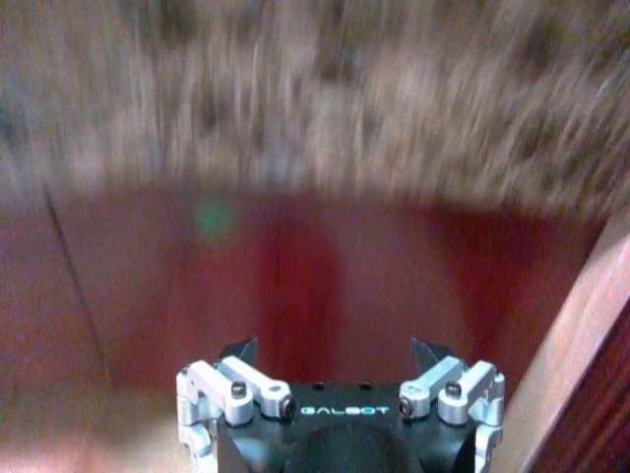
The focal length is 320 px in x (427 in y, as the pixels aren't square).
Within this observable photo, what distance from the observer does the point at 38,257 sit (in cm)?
48.6
